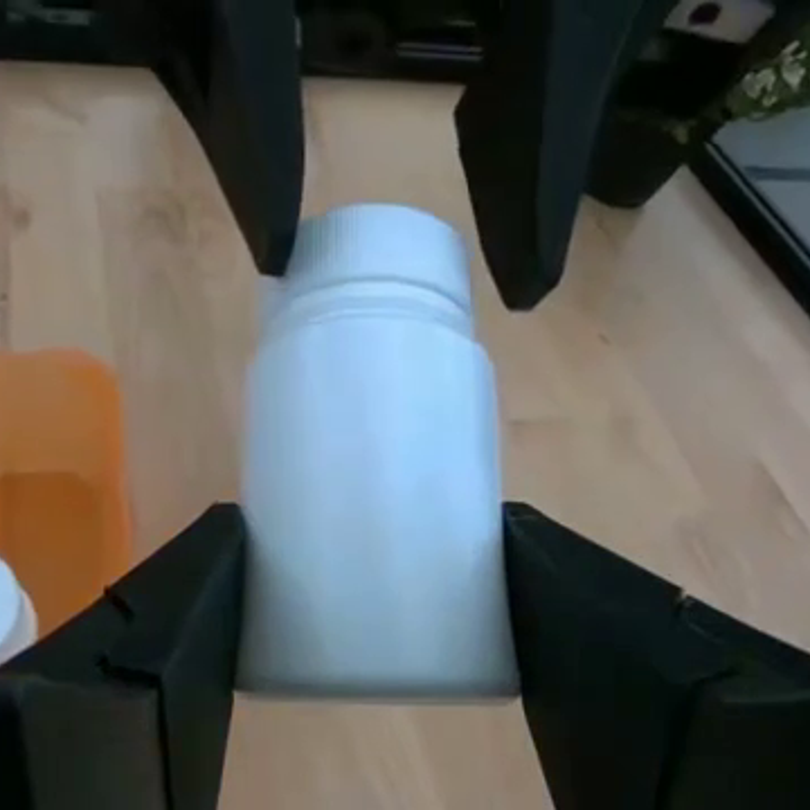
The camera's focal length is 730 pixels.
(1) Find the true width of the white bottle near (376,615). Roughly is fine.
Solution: About 4 centimeters
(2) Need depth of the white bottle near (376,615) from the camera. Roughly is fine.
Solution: About 9 centimeters
